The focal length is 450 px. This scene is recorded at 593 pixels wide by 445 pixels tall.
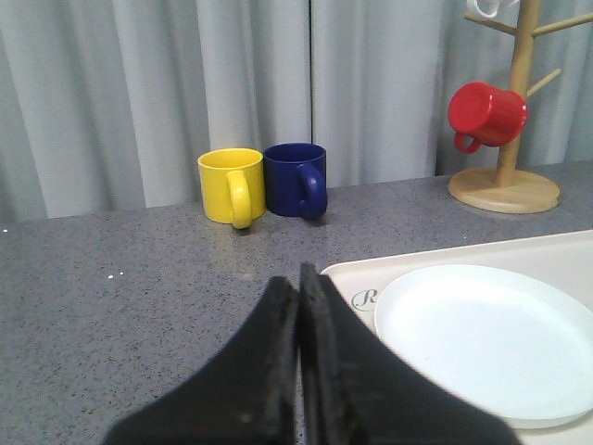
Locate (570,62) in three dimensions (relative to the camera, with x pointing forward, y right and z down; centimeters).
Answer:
(69.7, 41.5, -21.2)

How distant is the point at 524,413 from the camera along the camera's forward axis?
31.9cm

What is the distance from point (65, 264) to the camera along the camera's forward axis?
1.773 feet

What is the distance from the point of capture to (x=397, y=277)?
1.571ft

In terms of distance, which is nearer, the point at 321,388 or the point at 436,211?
the point at 321,388

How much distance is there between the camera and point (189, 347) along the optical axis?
0.40 metres

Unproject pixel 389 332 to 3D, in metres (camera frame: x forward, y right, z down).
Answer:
(0.404, 0.082, 0.116)

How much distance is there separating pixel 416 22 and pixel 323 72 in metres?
0.15

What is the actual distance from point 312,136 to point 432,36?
217 millimetres

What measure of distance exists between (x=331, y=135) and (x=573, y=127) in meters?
0.42

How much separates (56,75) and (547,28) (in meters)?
0.62

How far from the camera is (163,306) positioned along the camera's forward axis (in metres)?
0.46

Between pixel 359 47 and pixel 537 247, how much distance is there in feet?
1.15

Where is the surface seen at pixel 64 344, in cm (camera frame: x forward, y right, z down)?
(41.2, -20.9, 12.8)

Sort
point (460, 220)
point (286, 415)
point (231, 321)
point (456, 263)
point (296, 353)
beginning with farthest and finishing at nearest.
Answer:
1. point (460, 220)
2. point (456, 263)
3. point (231, 321)
4. point (296, 353)
5. point (286, 415)

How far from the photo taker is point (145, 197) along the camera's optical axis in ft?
2.24

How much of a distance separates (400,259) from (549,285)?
0.478 feet

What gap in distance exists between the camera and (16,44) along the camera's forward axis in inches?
22.42

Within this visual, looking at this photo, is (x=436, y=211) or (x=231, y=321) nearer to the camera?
(x=231, y=321)

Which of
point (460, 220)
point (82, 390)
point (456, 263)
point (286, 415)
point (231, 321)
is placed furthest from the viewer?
point (460, 220)

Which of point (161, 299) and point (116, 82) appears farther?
point (116, 82)

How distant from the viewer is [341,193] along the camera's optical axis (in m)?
0.70

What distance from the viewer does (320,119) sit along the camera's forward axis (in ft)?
2.17
